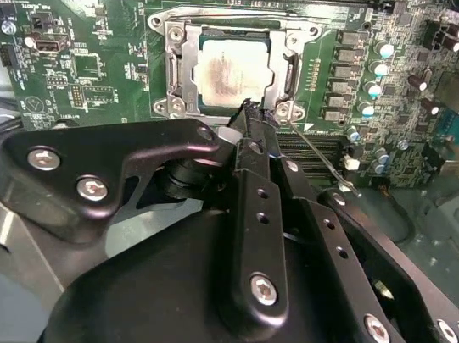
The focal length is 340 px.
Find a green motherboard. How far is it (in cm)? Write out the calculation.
Pixel: (343, 35)
Opposite edges: (3, 63), (457, 63)
Size in the image = 457 − 3 = 454 px
True size ≈ 28.5 cm
Depth = focal length × true size / size in the image = 340 × 28.5 / 454 = 21.3 cm
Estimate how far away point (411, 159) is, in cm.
25.3
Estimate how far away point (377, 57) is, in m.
0.210
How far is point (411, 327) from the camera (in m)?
0.081
